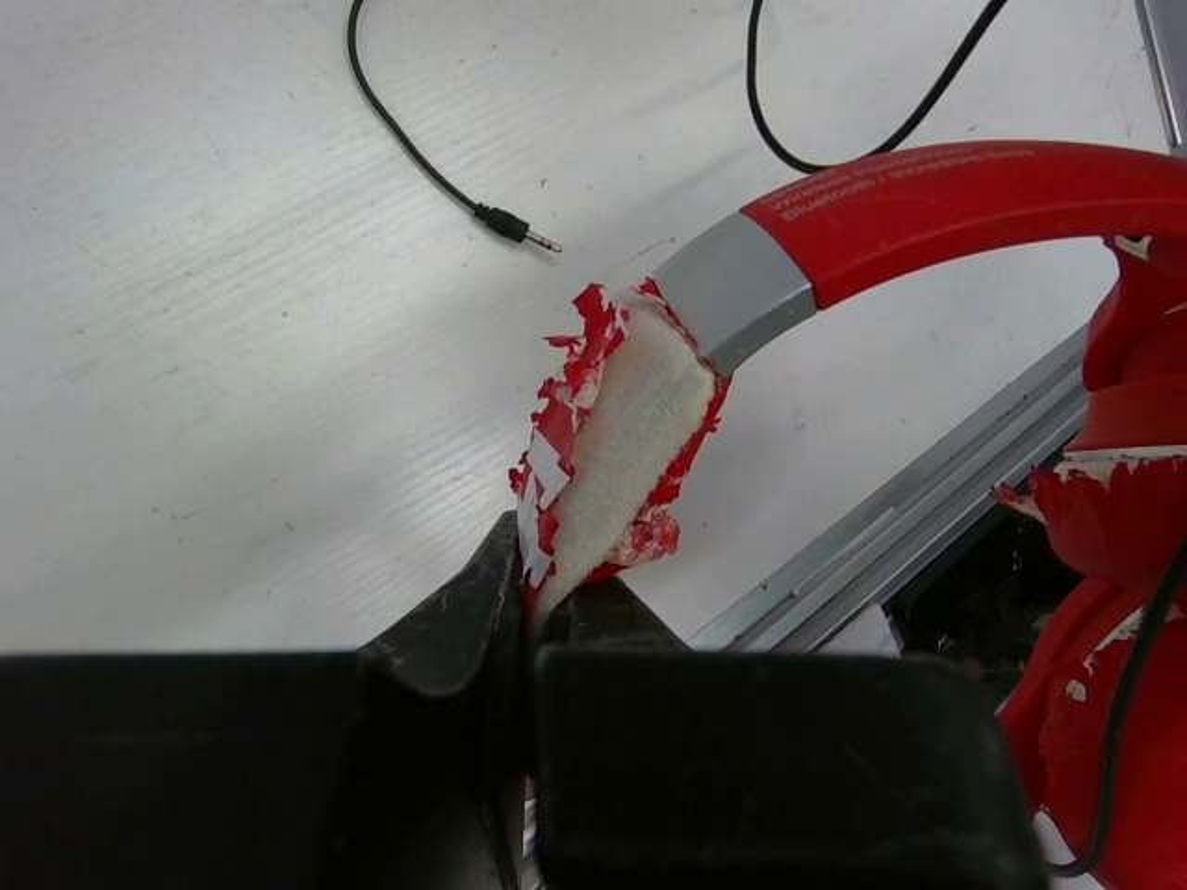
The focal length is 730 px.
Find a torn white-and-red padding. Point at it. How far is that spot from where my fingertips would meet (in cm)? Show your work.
Where the fingertips would meet: pixel (553, 534), depth ≈ 14.9 cm
Torn white-and-red padding: pixel (624, 421), depth ≈ 8.7 cm
Forward = object depth − fingertip depth = 8.7 − 14.9 = -6.2 cm
Right of the fingertips ≈ 1.1 cm
Down from the fingertips ≈ -2.0 cm
Total distance = √(forward² + right² + down²) = √((-6.2)² + 1.1² + (-2.0)²) = 6.6 cm
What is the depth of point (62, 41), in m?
0.212
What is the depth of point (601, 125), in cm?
28.3
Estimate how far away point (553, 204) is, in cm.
27.8
